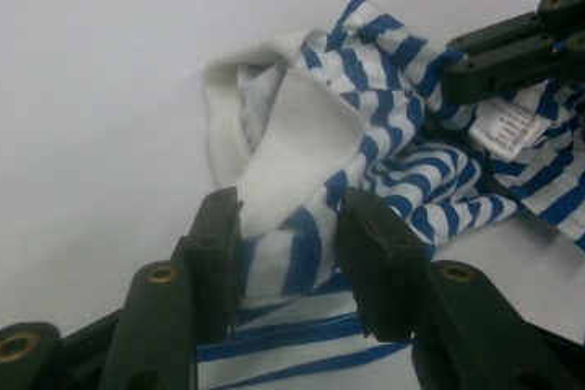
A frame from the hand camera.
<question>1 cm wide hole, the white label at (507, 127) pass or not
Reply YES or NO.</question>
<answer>NO</answer>
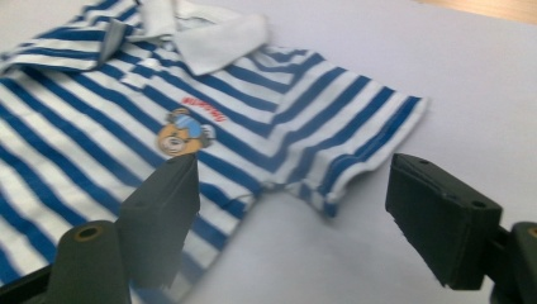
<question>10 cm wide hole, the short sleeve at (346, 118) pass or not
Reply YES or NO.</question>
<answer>YES</answer>
